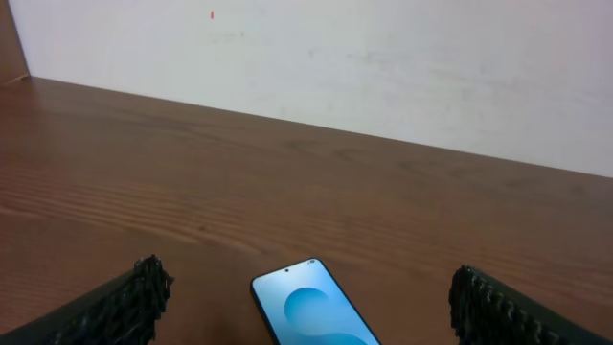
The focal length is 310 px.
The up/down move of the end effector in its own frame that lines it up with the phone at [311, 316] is 15 cm down.
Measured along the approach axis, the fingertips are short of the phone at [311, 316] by 11 cm.
